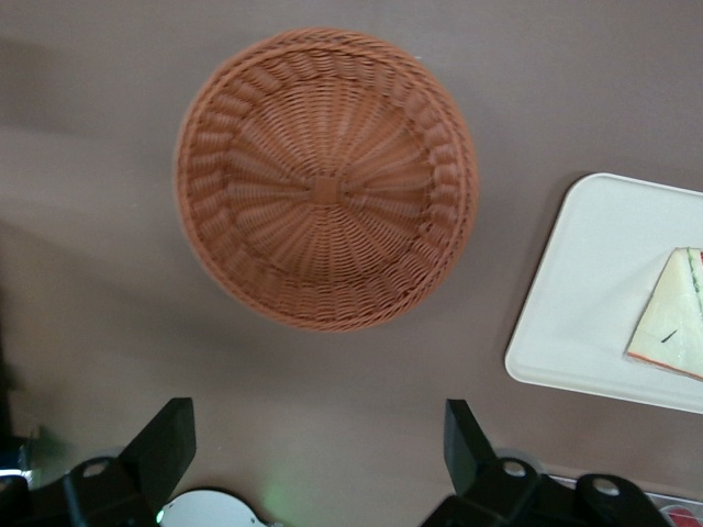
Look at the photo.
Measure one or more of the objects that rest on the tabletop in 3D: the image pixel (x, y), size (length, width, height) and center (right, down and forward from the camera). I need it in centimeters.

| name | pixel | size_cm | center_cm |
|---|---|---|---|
| brown wicker basket | [326, 179] | [28.2, 27.9, 6.0] | [-2.5, -7.2, 43.6] |

